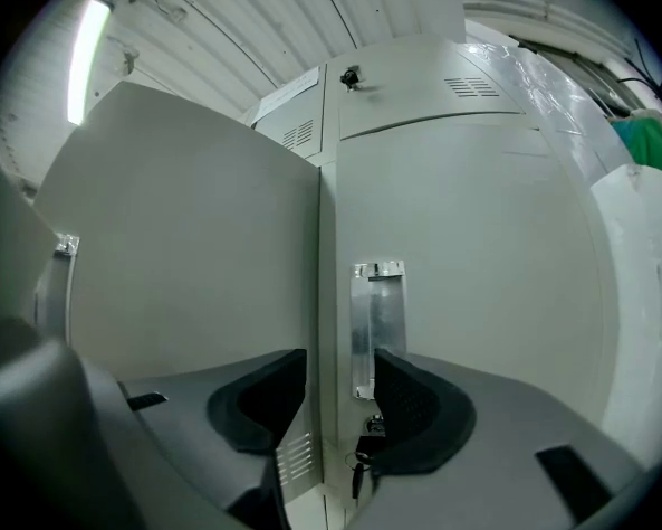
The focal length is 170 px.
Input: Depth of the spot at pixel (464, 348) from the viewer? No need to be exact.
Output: 110 mm
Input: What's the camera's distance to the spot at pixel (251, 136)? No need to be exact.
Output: 141 mm
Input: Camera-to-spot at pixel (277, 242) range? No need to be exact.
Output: 153 mm
